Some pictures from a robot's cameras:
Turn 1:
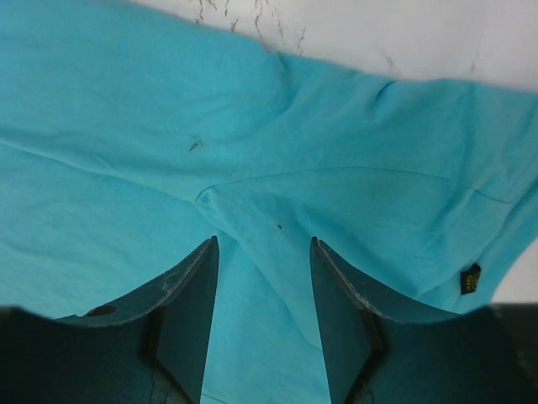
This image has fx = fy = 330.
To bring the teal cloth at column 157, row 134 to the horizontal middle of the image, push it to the right.
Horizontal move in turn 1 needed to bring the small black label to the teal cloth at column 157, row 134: left.
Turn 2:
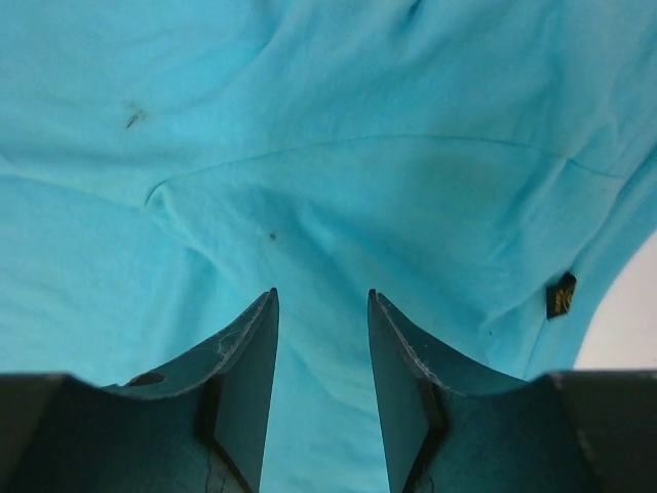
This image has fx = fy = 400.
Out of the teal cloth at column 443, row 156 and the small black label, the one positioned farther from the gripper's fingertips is the small black label.
